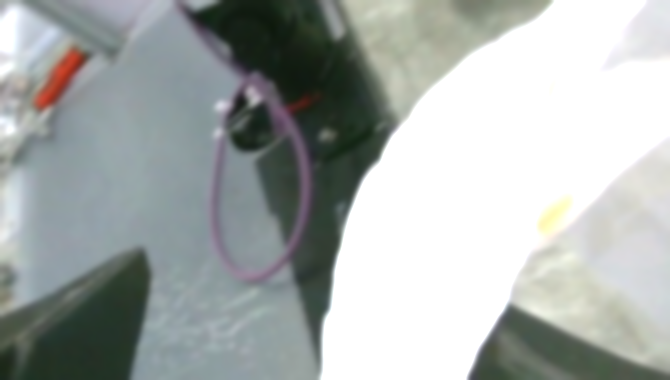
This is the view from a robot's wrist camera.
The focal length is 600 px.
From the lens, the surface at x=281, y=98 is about 53.8 cm away.
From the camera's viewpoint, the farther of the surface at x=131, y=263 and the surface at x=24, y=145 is the surface at x=24, y=145.
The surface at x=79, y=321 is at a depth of 10.3 cm.
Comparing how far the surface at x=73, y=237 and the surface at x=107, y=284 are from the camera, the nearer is the surface at x=107, y=284.
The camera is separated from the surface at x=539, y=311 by 37.5 cm.
